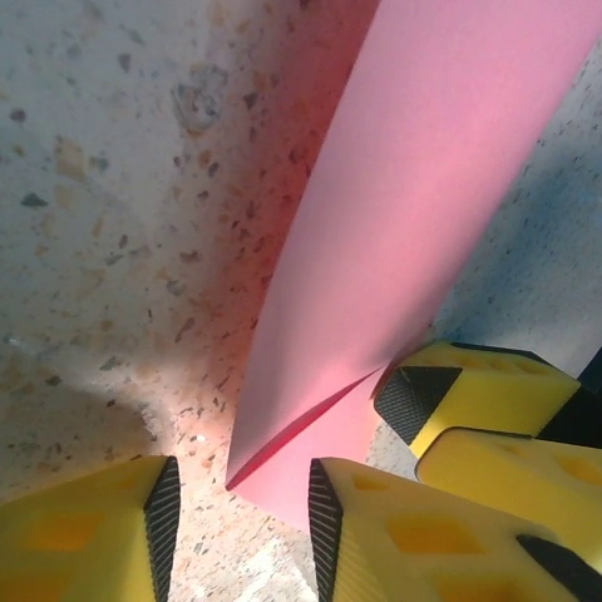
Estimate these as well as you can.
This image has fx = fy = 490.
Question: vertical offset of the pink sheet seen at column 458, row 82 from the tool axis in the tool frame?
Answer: up 6.8 centimeters

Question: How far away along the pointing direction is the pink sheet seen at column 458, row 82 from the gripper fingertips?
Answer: 3.6 centimeters

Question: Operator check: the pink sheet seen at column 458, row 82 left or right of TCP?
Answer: right

